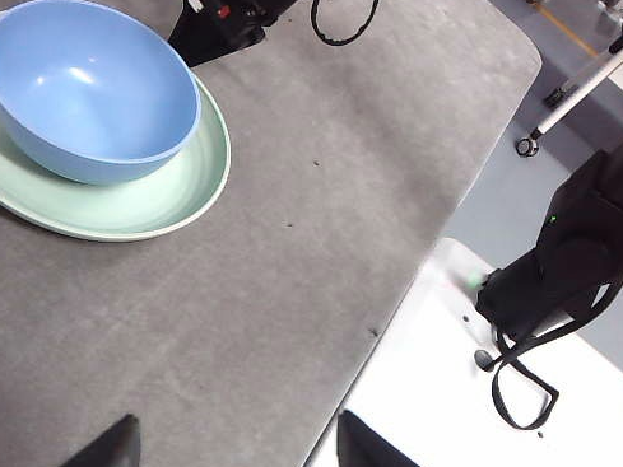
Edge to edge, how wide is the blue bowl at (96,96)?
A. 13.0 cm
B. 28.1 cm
A.
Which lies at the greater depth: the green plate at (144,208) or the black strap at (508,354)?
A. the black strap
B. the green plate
A.
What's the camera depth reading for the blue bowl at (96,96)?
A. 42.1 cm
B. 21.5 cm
A.
